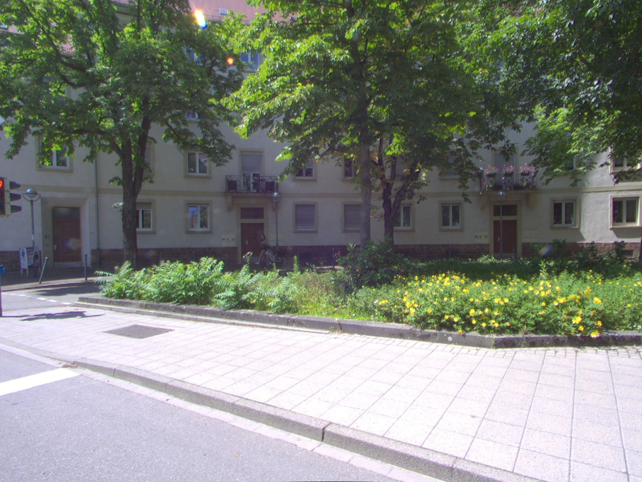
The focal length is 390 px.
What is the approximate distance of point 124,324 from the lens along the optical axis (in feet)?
24.9

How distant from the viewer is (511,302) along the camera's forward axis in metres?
4.96

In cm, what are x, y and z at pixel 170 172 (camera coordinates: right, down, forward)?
(-839, -364, 2222)

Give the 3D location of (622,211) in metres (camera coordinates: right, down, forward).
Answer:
(19.87, -1.85, 25.55)

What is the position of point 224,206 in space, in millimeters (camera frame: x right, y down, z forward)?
(-5638, -1911, 23102)

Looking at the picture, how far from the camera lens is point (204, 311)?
7.67m

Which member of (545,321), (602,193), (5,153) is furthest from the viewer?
(602,193)

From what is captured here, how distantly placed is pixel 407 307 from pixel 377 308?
683mm

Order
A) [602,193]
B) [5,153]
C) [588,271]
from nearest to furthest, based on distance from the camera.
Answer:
[588,271] < [5,153] < [602,193]

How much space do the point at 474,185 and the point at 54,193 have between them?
23.0 m

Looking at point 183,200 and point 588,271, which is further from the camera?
point 183,200

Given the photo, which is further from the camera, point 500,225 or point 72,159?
point 500,225

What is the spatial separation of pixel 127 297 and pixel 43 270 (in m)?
12.9

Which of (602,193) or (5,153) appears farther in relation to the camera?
(602,193)

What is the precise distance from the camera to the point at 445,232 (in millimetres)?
24041

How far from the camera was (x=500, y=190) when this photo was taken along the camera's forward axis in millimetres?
22647

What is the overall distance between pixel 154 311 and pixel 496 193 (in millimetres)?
20205

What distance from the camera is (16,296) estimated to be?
11.9 meters

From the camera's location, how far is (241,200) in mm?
23333

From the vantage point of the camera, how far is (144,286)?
9.16m

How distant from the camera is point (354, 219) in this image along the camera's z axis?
24460 mm

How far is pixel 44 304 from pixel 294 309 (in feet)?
25.3

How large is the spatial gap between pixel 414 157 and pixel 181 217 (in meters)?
16.7
